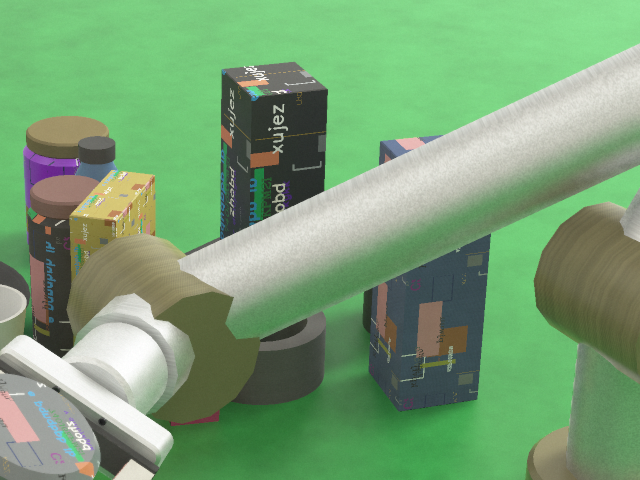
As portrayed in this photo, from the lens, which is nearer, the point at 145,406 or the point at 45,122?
the point at 145,406

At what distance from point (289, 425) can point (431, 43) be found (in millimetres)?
979

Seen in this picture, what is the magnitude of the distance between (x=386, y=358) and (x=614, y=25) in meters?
1.074

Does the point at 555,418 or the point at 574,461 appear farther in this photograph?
the point at 555,418

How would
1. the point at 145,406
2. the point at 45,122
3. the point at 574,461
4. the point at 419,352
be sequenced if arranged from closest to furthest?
the point at 145,406 < the point at 574,461 < the point at 419,352 < the point at 45,122

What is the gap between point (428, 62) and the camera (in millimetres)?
2092

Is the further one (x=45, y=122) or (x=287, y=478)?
(x=45, y=122)

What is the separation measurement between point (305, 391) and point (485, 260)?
0.179m

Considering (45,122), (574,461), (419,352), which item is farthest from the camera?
(45,122)

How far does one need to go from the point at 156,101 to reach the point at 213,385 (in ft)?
2.768

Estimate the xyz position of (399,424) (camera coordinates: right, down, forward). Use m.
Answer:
(0.061, 0.142, 1.290)

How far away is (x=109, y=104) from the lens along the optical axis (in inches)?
75.49

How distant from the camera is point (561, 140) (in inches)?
42.92

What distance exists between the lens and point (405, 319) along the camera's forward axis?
1.273 metres

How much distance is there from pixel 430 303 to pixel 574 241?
0.183 metres

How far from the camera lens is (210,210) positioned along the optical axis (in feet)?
5.419

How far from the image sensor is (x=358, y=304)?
4.839 feet

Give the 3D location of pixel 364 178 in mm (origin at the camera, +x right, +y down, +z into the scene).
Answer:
(30, -41, 1126)

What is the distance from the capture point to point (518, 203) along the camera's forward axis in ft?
3.629

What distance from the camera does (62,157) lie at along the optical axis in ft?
4.896

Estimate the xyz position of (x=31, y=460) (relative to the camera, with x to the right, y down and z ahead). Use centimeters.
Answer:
(-14.5, 11.1, 84.3)

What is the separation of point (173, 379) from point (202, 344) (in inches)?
1.53

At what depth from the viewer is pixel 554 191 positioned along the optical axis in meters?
1.105
